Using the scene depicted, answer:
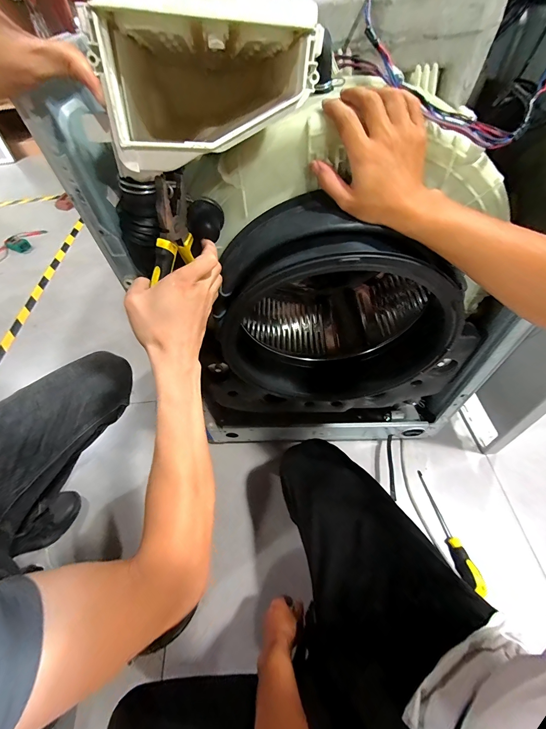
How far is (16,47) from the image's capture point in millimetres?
188

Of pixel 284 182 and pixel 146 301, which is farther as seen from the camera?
pixel 284 182

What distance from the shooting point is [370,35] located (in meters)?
0.316

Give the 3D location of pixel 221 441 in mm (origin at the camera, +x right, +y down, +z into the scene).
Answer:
(-143, 205, 825)

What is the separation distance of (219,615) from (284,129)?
2.824 ft

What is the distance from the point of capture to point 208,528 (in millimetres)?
340

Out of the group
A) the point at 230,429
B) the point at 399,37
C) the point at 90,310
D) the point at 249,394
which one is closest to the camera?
the point at 399,37

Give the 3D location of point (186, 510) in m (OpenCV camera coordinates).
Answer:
(-0.088, 0.146, 0.310)

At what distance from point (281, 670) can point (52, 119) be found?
688mm

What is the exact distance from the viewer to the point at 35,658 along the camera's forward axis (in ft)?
0.756

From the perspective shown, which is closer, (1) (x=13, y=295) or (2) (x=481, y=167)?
(2) (x=481, y=167)

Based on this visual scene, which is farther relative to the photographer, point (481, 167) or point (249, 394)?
point (249, 394)

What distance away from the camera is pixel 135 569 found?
29.6 centimetres

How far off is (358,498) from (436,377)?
11.01 inches

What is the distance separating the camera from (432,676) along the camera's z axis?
366 millimetres

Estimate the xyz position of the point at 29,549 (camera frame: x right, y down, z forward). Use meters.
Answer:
(-0.559, 0.420, 0.696)

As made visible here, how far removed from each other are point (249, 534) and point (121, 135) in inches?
30.97

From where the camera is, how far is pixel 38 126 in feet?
0.829

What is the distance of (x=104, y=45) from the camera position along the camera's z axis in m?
0.201

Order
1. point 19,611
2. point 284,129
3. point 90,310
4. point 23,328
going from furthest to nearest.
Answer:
point 90,310
point 23,328
point 284,129
point 19,611

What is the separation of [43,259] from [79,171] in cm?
156.1

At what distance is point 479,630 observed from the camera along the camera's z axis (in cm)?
39.1

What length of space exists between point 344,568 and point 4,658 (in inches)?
15.20
